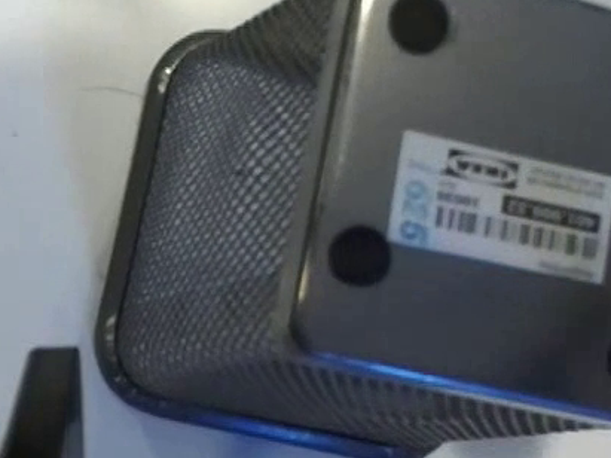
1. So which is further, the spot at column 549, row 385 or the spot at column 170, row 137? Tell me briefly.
The farther one is the spot at column 170, row 137.
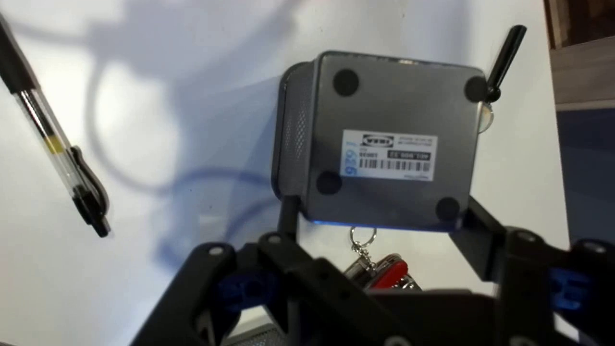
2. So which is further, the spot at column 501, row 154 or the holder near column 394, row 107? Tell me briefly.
The farther one is the spot at column 501, row 154.
